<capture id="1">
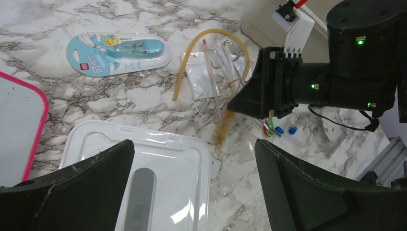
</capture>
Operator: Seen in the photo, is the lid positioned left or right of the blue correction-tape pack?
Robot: Right.
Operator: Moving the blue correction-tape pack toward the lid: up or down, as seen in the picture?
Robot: Down.
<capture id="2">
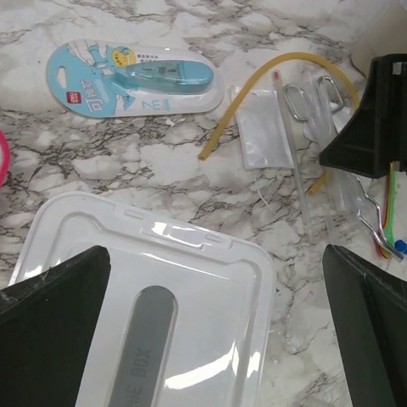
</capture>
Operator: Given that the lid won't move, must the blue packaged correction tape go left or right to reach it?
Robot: Right.
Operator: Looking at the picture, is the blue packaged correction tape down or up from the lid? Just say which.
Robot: Up.
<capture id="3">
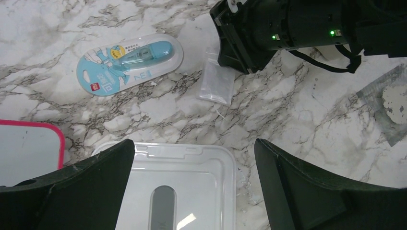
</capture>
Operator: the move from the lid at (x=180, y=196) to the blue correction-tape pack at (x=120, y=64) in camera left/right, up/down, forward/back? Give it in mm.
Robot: Left by 94 millimetres, up by 196 millimetres and forward by 18 millimetres.
